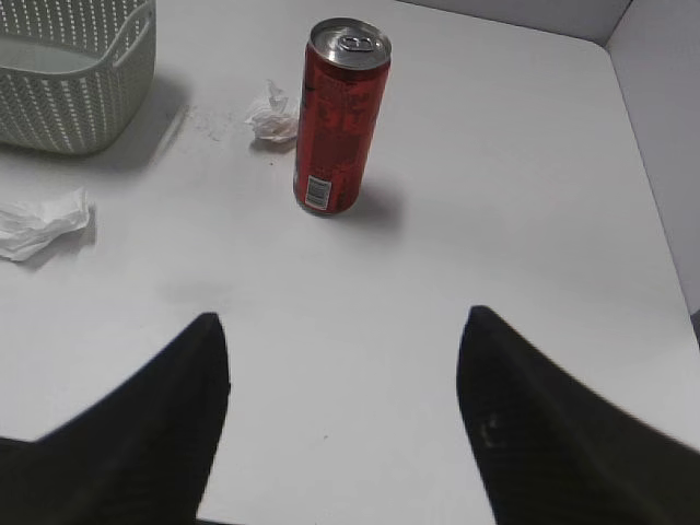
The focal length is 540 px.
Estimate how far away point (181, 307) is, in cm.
37.6
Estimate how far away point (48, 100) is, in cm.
37.3
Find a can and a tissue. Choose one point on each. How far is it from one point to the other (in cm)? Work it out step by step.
Can: pixel (348, 51), depth ≈ 34.1 cm
Tissue: pixel (273, 112), depth ≈ 45.9 cm
Difference across the image ≈ 6.5 cm
Depth difference = 45.9 − 34.1 = 11.8 cm
Straight-line distance = √(difference across the image² + depth difference²) = √(6.5² + 11.8²) = 13.5 cm
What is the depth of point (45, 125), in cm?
39.6
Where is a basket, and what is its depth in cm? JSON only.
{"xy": [95, 73], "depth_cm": 36.8}
